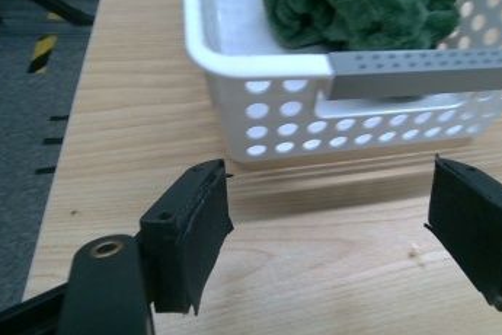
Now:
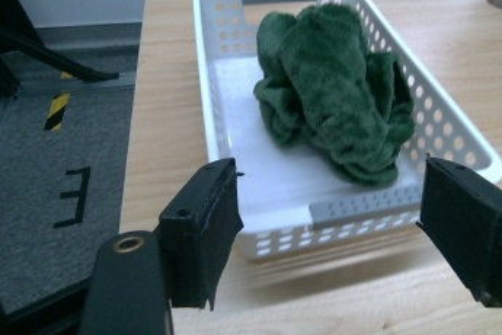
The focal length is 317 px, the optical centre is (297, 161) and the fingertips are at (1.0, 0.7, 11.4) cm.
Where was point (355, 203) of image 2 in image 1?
[396, 58]
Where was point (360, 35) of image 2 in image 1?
out of view
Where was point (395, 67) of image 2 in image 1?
out of view
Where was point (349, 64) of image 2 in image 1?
out of view
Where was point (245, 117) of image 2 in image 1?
[244, 10]
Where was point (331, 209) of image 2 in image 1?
[359, 61]
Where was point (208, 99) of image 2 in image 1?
out of view
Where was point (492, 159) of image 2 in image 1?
out of view
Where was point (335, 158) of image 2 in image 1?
[356, 43]
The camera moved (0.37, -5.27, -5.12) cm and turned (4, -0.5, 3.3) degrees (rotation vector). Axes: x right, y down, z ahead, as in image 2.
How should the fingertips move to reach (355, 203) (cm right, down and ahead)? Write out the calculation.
In image 1: (396, 58)
Lens distortion: small
With the camera's turn undone = (396, 58) rotated by (-4, 0.5, -3.3) degrees = (392, 76)
Disparity in y = 76 − 203 = -127 px
Pixels from centre = 76 − 161 = -85 px
Depth = (focal length × move down − pixels from centre × move ahead) / disparity = (317 × (-5.27) − (-85) × (-5.12)) / (-127) = (-1670.59 − 435.2) / (-127) = -2105.79 / (-127) = 16.6 cm
Right of the camera = (x − centre x) × depth / focal length = (355 − 297) × 16.6 / 317 = 3.0 cm
Down from the camera = (y − centre y) × depth / focal length = (203 − 161) × 16.6 / 317 = 2.2 cm
From the fingertips = (right, down, depth) − fingertips = (3.0, 2.2, 16.6) − (1.0, 0.7, 11.4) = (2.0, 1.5, 5.2) cm
Would closing now pinch that exact spot? no
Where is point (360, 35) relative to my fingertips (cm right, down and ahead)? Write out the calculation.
In image 1: out of view, so can't triangulate
Estimated depth ≈ 23.9 cm
Right of the camera = (x − centre x) × depth / focal length = (360 − 297) × 23.9 / 317 = 4.7 cm
Down from the camera = (y − centre y) × depth / focal length = (35 − 161) × 23.9 / 317 = -9.5 cm
From the fingertips = (right, down, depth) − fingertips = (4.7, -9.5, 23.9) − (1.0, 0.7, 11.4) = (3.7, -10.2, 12.5) cm
Would closing now pinch that exact spot? no
